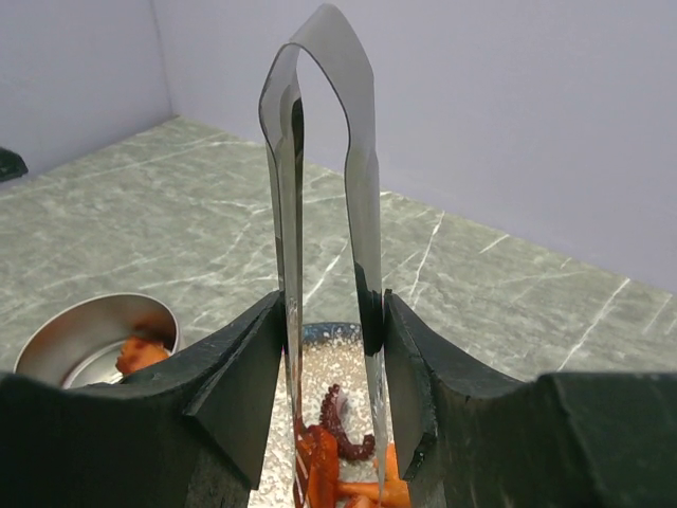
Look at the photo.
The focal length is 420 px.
What's the camera's distance to the spot at 207,204? Give it in meters. No need to be exact. Digits only. 0.57
Say the depth of the spot at 655,51. Give it in meters. No need to be exact. Digits only. 0.39
Find the distance between the spot at 638,162 and the camera. Give it in meters. No need to be exact. Digits only. 0.44
How far from the spot at 606,238 is the spot at 511,213? Give it in meters. No need to be exact. Digits only. 0.11
